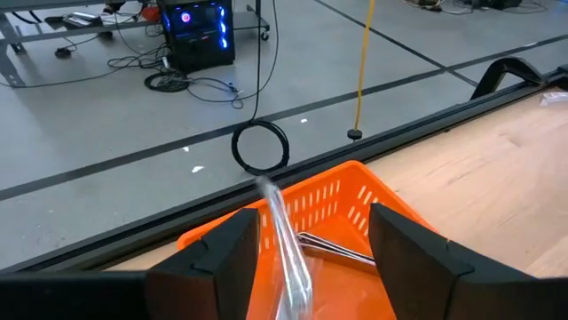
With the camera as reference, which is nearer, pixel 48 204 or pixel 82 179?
pixel 48 204

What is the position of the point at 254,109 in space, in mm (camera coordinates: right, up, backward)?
(-208, 344, -1866)

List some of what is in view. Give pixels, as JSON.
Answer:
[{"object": "clear-wrapped silvery stick", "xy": [286, 244]}]

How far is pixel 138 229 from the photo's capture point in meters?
0.235

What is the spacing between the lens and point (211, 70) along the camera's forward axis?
7.236 feet

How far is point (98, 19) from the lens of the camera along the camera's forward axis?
7.154ft

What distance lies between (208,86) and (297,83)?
0.648 meters

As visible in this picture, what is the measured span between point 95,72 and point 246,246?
259.0cm

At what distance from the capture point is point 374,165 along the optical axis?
32.1 cm

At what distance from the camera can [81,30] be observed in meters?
2.066

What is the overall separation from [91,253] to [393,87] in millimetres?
2235

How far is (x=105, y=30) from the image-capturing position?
2.122m

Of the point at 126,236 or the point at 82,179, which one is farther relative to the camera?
the point at 82,179

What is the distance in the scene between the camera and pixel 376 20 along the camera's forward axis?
10.430 ft

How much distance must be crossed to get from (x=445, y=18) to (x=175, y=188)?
3.559 m

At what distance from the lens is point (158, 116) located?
5.847ft

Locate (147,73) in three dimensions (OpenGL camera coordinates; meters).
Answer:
(-1.047, 0.676, -2.159)

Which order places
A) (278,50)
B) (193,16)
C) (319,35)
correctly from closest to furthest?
(193,16) < (278,50) < (319,35)
